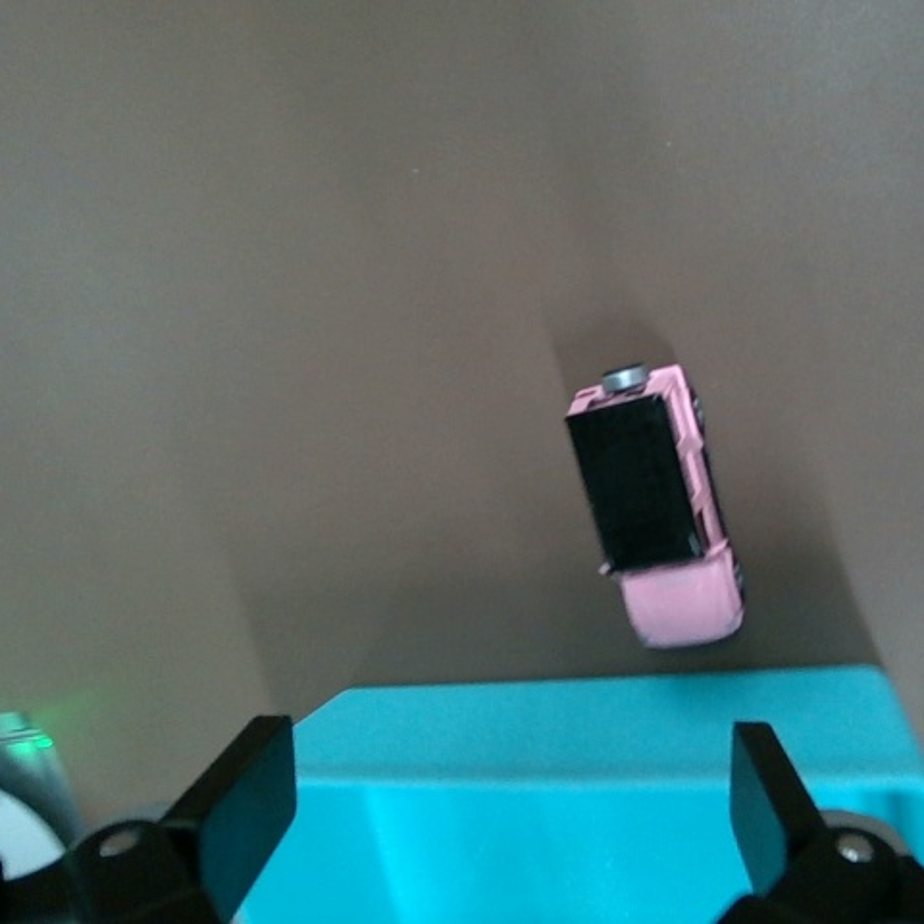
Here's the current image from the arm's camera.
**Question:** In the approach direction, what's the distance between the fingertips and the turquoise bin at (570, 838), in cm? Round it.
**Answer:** Looks like 17 centimetres.

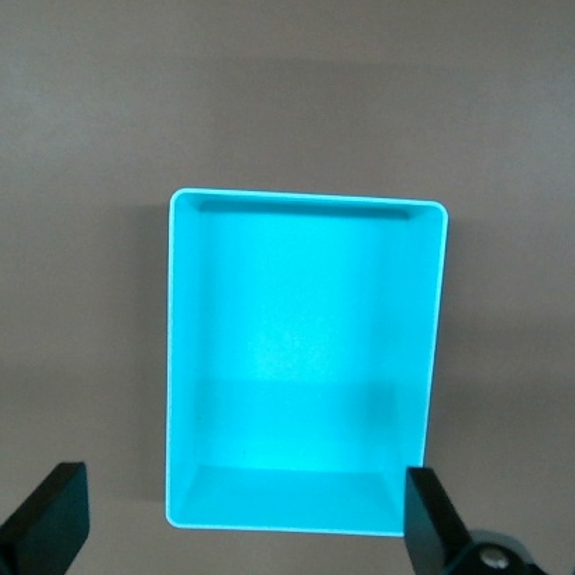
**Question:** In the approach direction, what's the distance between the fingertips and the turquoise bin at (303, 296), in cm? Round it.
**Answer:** Looks like 38 centimetres.

